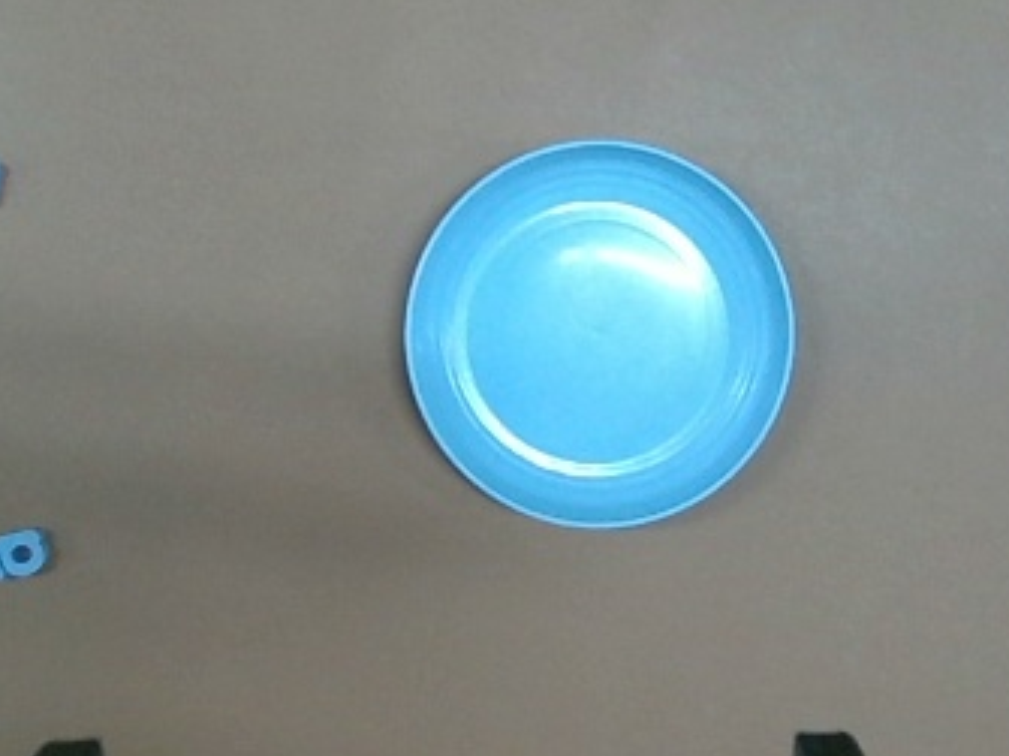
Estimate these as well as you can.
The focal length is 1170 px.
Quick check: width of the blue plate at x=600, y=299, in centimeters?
19.6
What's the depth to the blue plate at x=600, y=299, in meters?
0.609
